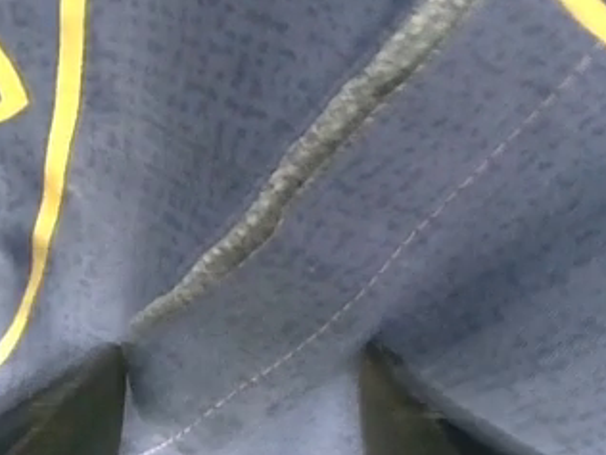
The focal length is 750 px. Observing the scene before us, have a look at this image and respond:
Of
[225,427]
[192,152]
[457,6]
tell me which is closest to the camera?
[457,6]

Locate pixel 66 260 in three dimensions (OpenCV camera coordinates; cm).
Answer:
(-4.4, 0.6, 13.7)

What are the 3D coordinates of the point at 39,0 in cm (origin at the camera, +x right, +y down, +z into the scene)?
(-3.8, -3.3, 10.7)

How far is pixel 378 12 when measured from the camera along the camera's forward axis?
0.324ft

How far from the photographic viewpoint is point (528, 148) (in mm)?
108

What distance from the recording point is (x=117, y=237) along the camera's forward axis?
0.427ft

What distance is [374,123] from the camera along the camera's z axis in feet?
0.349

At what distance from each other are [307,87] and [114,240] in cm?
4.7

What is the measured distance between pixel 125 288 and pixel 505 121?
72mm

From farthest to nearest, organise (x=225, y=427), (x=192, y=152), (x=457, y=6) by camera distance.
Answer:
(x=225, y=427) → (x=192, y=152) → (x=457, y=6)

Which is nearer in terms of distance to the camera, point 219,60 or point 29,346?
point 219,60

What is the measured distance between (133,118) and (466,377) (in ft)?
0.246

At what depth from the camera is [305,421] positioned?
0.143 m

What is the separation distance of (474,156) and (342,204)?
0.020 m

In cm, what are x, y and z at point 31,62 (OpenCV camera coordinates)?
(-4.1, -2.5, 11.3)

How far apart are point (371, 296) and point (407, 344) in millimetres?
15

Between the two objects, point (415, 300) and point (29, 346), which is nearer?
point (415, 300)

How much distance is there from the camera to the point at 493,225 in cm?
11.7

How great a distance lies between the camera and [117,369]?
0.423 ft

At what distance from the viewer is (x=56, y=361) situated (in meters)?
0.153

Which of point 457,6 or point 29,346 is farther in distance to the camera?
point 29,346

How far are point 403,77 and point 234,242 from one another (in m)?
0.039

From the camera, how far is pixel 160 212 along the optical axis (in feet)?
0.410
